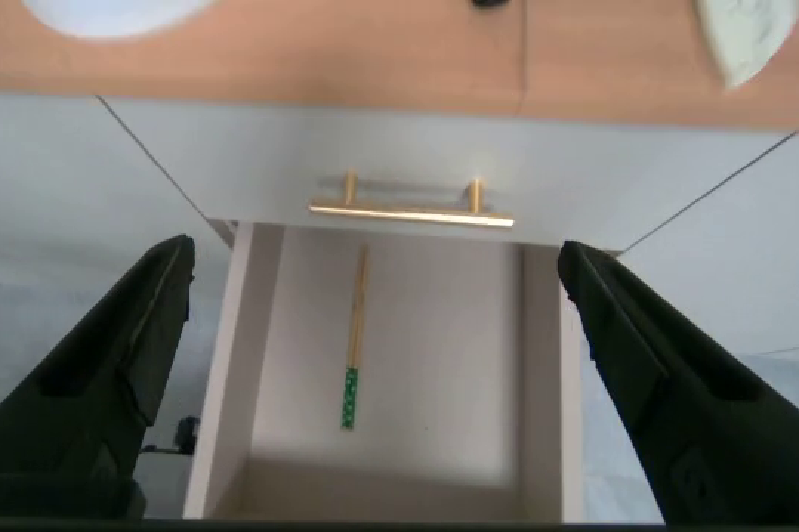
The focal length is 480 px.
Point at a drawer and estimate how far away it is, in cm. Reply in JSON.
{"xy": [459, 451], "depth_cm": 55.7}
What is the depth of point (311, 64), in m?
0.258
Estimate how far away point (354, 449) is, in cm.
56.6
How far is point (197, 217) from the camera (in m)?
0.503
